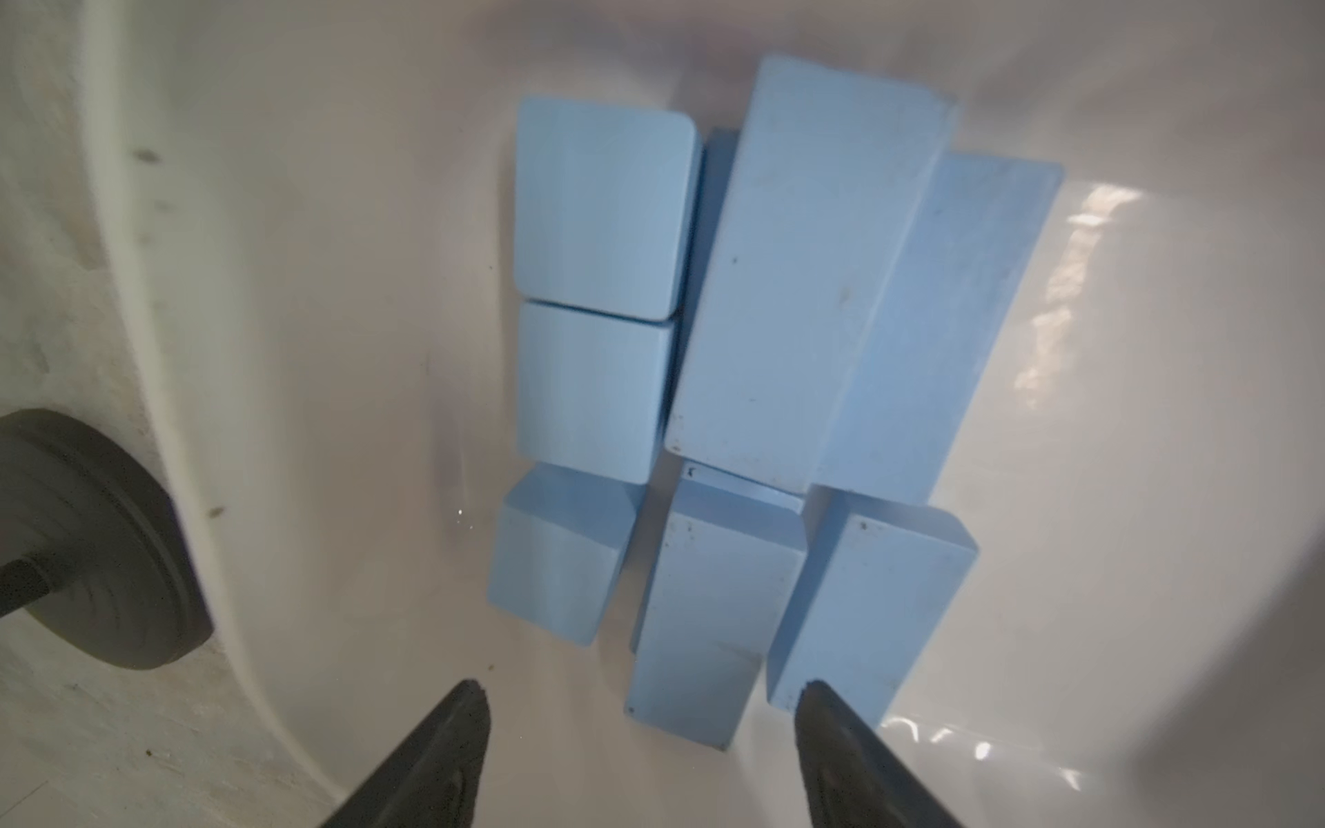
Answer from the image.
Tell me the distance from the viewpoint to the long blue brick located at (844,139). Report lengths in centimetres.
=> 6.7
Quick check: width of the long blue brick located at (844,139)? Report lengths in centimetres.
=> 2.8
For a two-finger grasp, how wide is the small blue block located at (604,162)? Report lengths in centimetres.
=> 3.0
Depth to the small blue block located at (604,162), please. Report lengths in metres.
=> 0.075
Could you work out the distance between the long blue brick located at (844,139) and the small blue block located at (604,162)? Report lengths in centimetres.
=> 3.6
